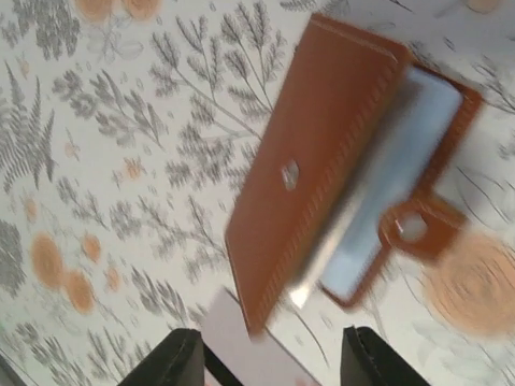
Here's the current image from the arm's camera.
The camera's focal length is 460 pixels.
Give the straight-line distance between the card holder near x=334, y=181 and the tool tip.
6 centimetres
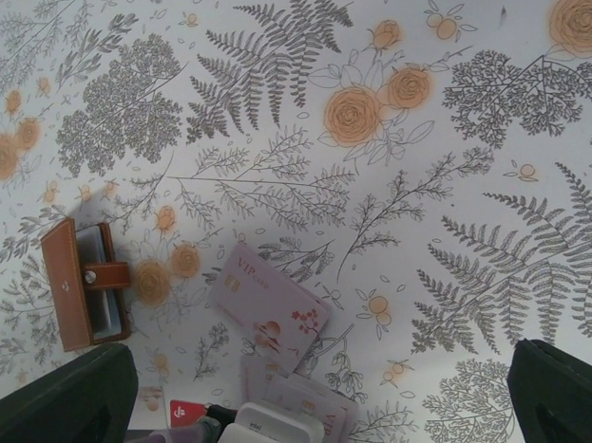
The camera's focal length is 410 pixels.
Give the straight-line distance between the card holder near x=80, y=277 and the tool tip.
29 centimetres
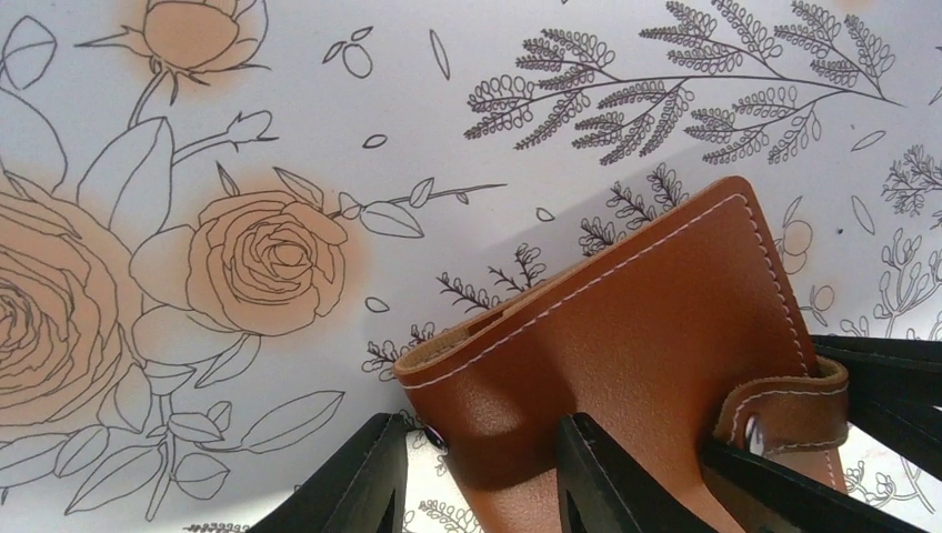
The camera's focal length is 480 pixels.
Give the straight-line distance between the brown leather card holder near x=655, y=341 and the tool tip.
4 centimetres
